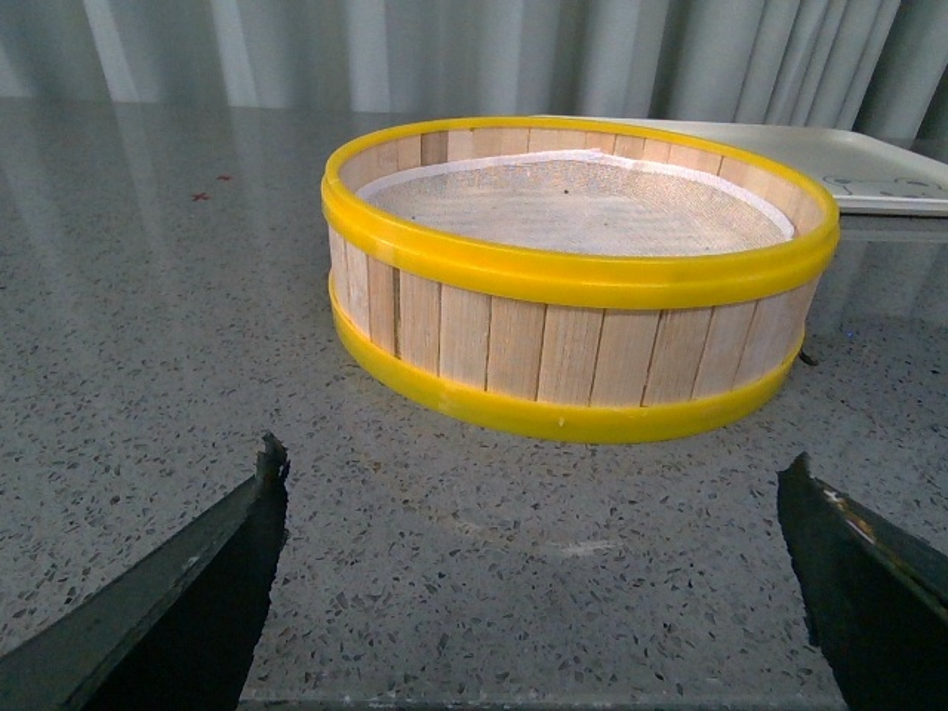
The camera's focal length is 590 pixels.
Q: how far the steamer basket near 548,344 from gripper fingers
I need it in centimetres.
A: 8.9 centimetres.
